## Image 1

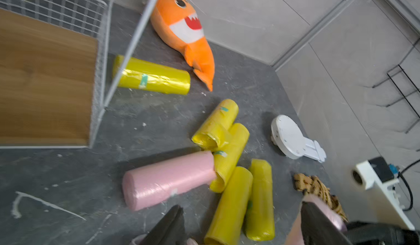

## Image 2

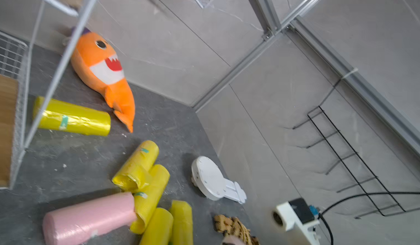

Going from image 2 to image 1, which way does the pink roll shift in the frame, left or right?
right
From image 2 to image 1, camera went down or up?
down
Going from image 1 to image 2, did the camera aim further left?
no
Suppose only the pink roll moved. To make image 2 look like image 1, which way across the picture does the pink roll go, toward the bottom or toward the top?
toward the top
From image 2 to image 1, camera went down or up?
down
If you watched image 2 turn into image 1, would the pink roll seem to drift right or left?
right
